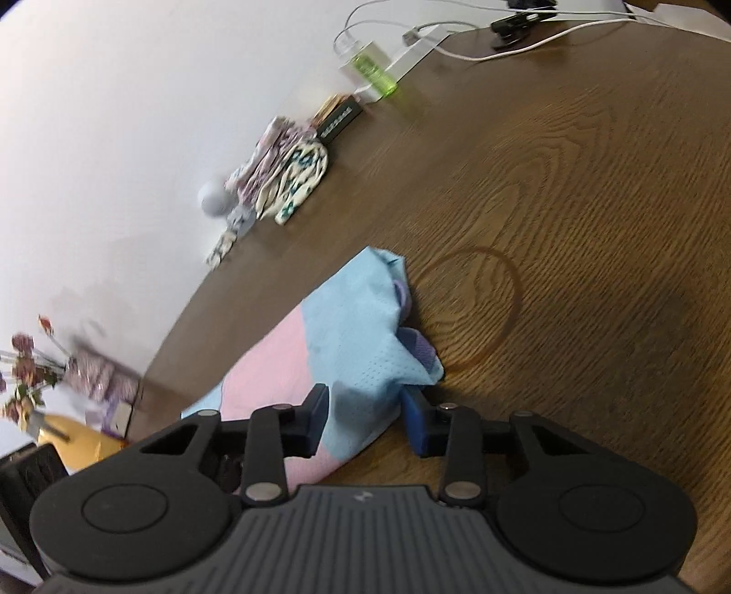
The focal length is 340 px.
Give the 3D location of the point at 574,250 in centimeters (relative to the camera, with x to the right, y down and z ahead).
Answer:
(10.1, -2.9, 14.2)

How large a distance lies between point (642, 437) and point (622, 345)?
3.8 centimetres

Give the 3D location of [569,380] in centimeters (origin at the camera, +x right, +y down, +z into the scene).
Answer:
(8.2, 2.8, 11.7)

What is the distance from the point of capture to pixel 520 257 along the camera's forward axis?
16.4cm

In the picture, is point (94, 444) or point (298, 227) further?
point (94, 444)

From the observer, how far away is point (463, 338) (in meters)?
0.17

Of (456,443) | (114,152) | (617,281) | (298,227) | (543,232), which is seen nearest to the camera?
(456,443)

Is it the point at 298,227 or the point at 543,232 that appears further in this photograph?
the point at 298,227

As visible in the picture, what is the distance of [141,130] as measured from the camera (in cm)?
52.4

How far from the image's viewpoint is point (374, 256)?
22.1cm

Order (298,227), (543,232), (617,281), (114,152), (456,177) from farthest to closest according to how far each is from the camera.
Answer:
(114,152)
(298,227)
(456,177)
(543,232)
(617,281)

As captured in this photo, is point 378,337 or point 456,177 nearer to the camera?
point 378,337

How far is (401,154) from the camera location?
0.33 metres

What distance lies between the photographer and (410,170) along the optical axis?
0.29m

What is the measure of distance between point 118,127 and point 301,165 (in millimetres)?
463

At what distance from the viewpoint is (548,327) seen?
135mm

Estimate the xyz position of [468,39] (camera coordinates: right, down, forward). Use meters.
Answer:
(0.163, -0.429, 0.398)

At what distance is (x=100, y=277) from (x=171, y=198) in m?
0.31

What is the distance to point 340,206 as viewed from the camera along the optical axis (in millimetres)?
364

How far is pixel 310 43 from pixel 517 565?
740 mm

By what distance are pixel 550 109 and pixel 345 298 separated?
0.21m

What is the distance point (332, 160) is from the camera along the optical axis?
0.49m

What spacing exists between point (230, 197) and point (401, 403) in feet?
2.01
